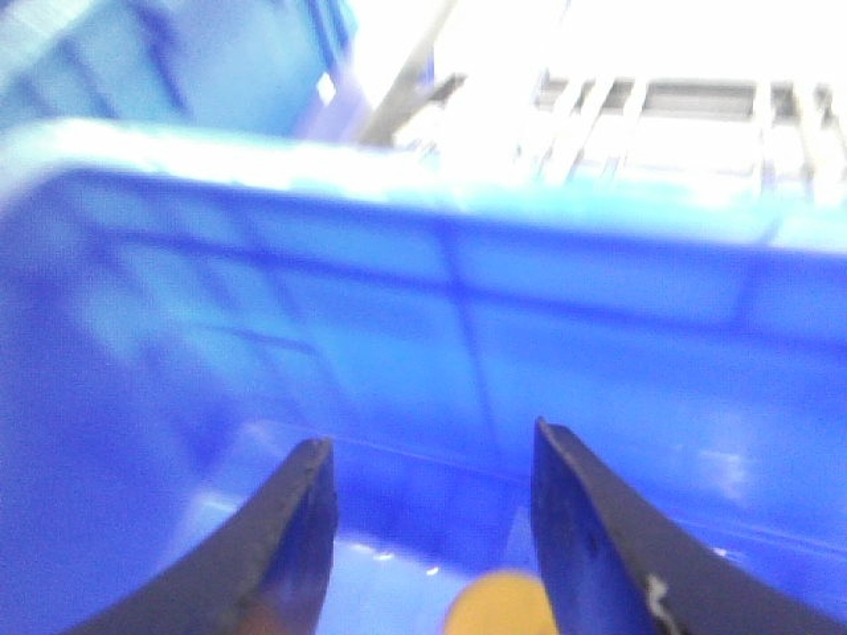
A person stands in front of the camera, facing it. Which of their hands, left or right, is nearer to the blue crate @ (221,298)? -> right
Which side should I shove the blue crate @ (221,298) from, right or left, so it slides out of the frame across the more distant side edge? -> left
